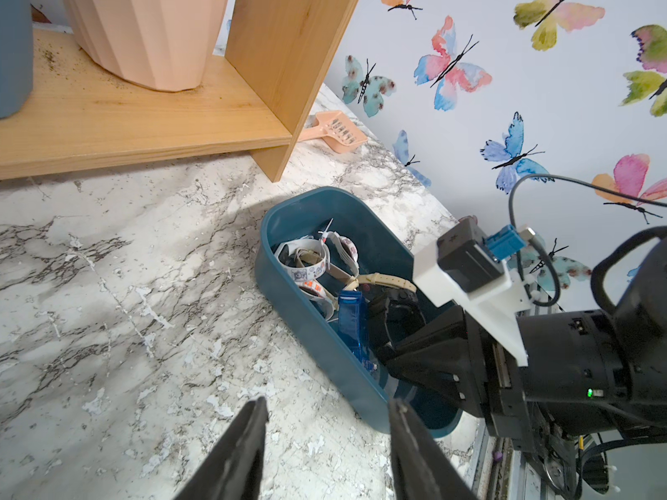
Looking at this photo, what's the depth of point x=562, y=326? 200 mm
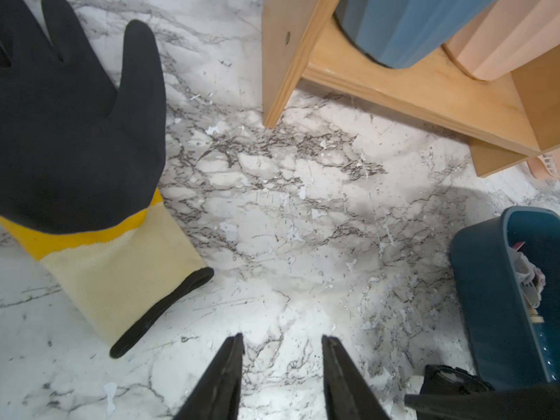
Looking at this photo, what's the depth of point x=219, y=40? 250 mm
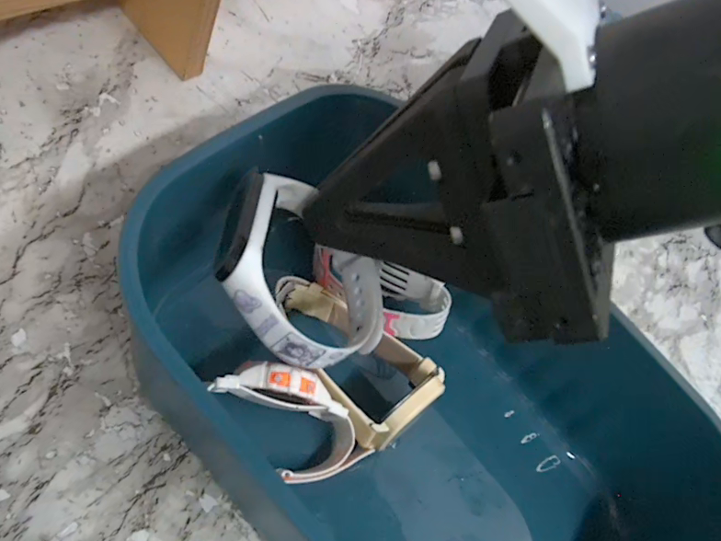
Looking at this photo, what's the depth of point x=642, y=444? 280 mm
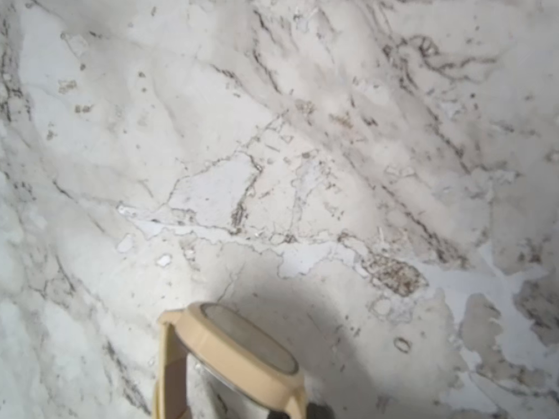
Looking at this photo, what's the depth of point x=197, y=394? 114 mm
